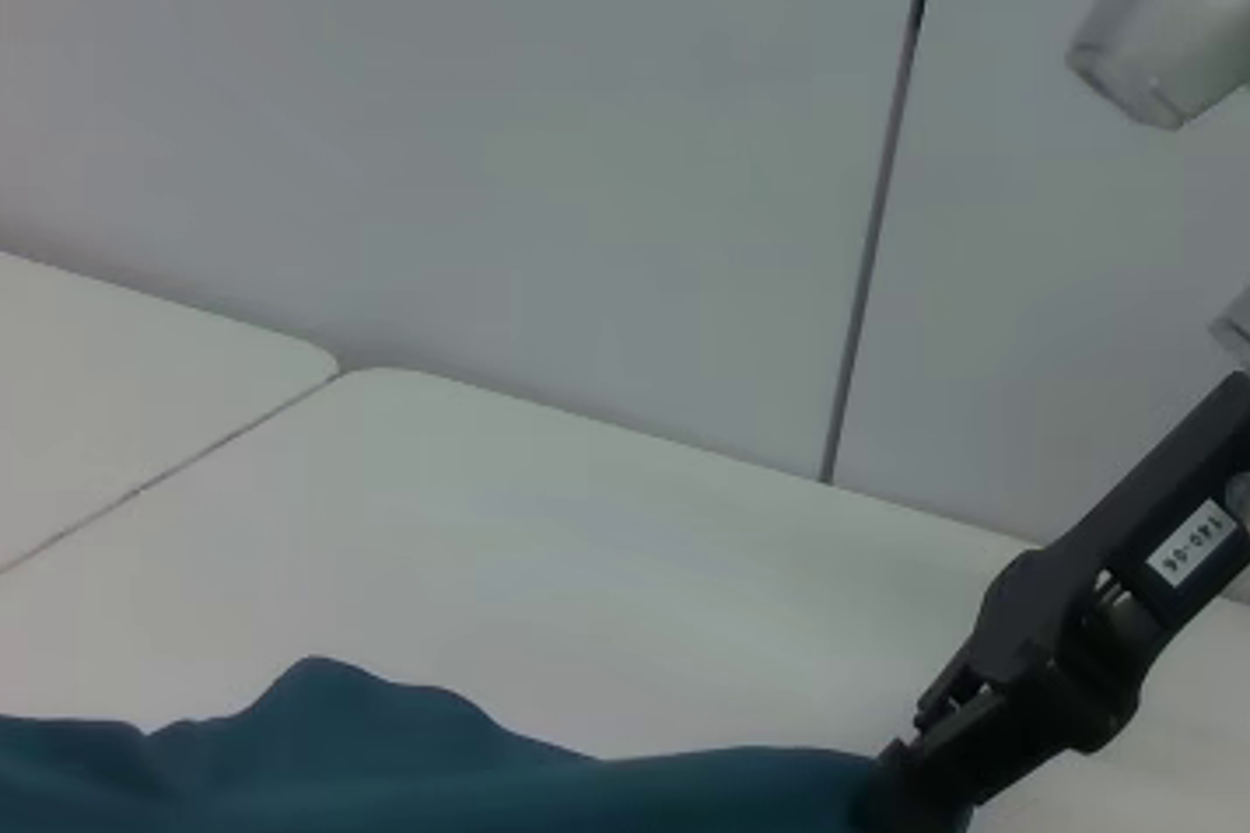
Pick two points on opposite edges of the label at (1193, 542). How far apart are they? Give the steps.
Actual span ~ 2.0 cm
Edges: (1159, 574), (1223, 515)
Span in pixels = sqrt((1223 - 1159)**2 + (574 - 515)**2) = 87 px
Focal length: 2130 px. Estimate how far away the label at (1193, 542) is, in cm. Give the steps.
Depth = focal length * actual span / span in pixels = 2130 * 2.0 / 87 = 49.0 cm
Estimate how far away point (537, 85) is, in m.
0.836
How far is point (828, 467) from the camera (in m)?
0.820
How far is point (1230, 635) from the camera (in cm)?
74.1
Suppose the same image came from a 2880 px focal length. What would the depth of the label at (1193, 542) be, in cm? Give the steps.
Depth = focal length * actual span / span in pixels = 2880 * 2.0 / 87 = 66.2 cm
